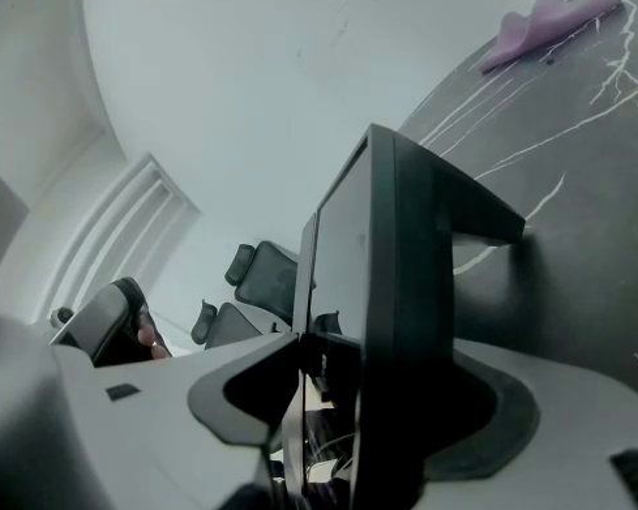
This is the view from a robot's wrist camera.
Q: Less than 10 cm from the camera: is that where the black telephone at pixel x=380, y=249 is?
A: yes
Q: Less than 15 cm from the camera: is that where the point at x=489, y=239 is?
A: yes
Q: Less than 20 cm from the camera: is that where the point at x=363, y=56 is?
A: no
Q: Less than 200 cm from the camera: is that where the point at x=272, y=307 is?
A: yes
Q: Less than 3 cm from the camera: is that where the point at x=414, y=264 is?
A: no
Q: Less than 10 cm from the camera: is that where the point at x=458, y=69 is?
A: no
